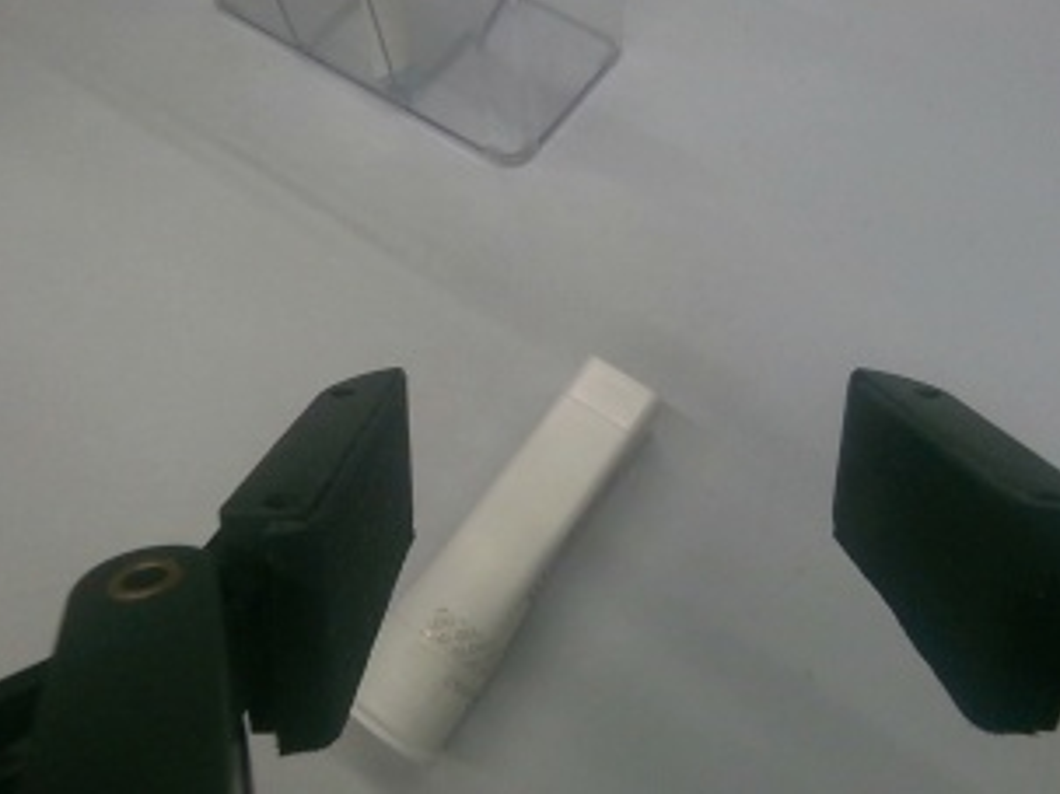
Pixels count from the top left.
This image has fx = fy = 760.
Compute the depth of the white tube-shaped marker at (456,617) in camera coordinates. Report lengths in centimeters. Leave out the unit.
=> 15
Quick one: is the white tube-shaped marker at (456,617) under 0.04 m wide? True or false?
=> true
